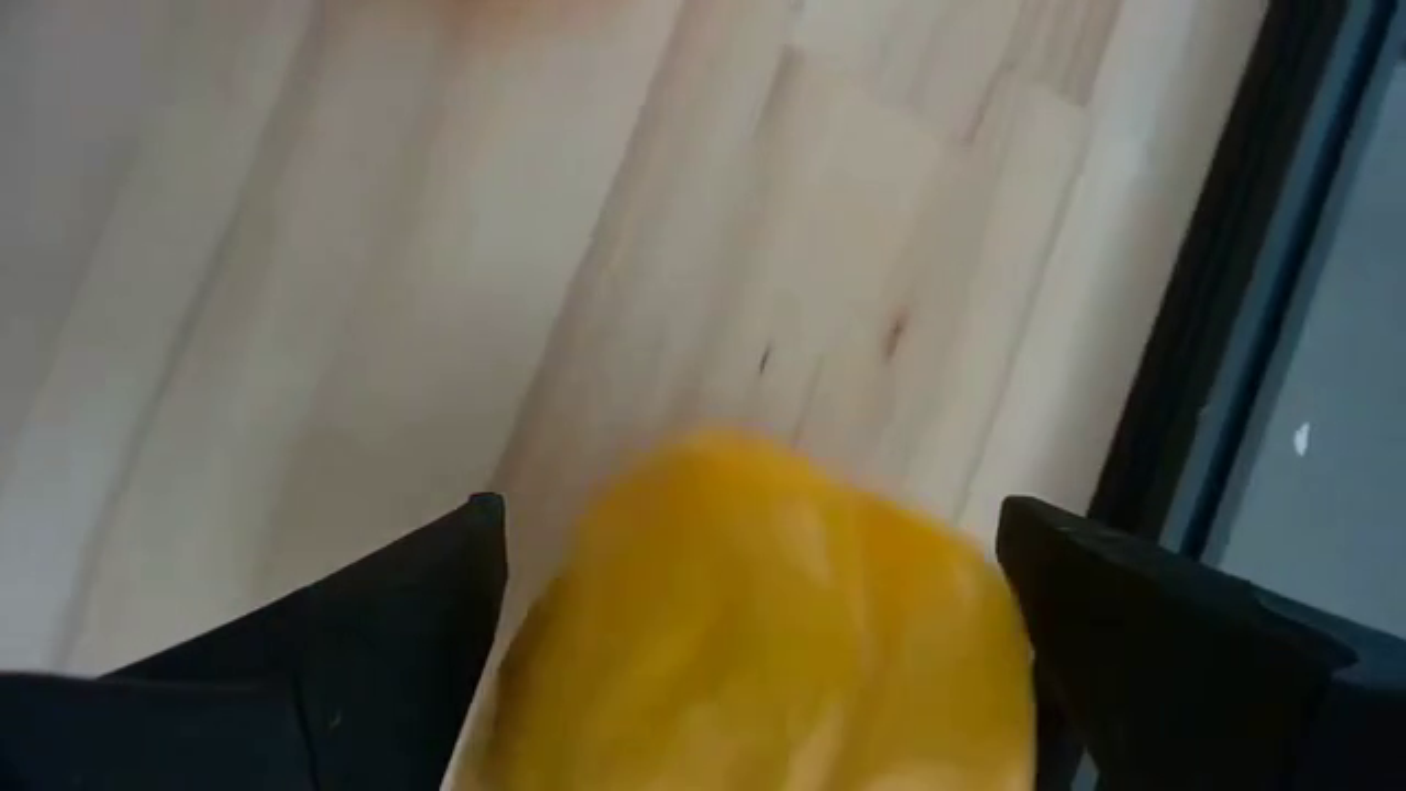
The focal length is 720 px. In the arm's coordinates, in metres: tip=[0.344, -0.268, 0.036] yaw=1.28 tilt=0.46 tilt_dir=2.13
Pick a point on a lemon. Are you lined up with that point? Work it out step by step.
Lemon: pixel (756, 616)
Going straight down, the gripper lands at: (767, 519)
Offset right in the image ≈ -0.005 m
Offset up in the image ≈ -0.012 m
Image right, in the arm's axes = (cos(yaw), sin(yaw)) = (cos(1.28), sin(1.28)) = (0.287, 0.958)
Image up, in the arm's axes = (-sin(yaw), cos(yaw)) = (-0.958, 0.287)
Move = offset right × image right + offset up × image up = -0.005 × (0.287, 0.958) + (-0.012) × (-0.958, 0.287) = (0.010, -0.008) m
New position = tip + move = (0.344, -0.268) + (0.010, -0.008) = (0.354, -0.276) m
Length of the move = √(0.010² + (-0.008)²) = 0.013 m
Lined up (within 0.02 m)? 0.013 < 0.02, so yes
